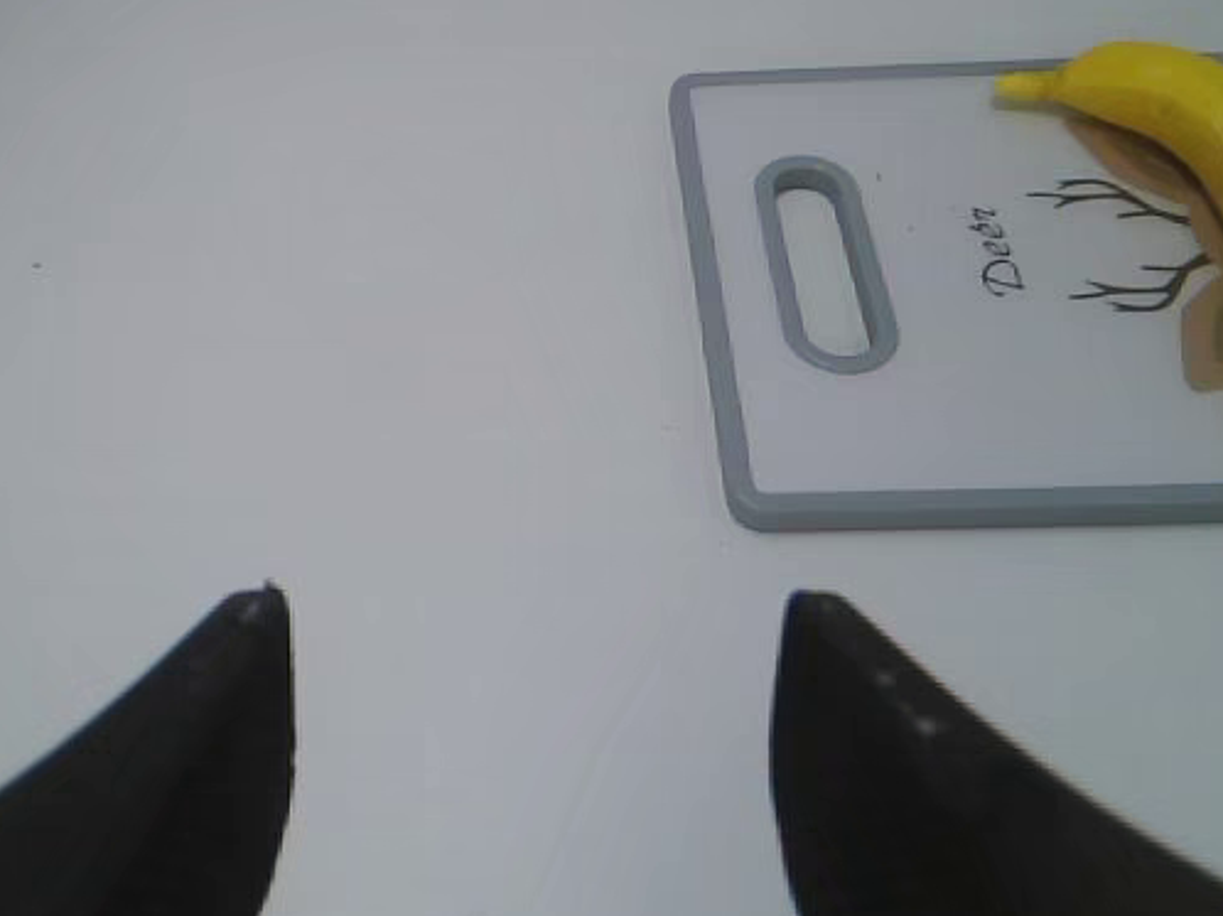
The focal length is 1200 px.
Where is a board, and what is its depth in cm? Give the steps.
Location: (1003, 386)
Edge pixels: (700, 307), (1221, 288)
Apparent size = sqrt((1221 - 700)**2 + (307 - 288)**2) = 521 px
Physical size ~ 18.9 cm
Depth = focal length * physical size / apparent size = 1200 * 18.9 / 521 = 43.5 cm
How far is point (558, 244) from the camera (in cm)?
47.5
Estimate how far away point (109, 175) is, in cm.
50.9
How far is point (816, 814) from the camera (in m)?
0.117
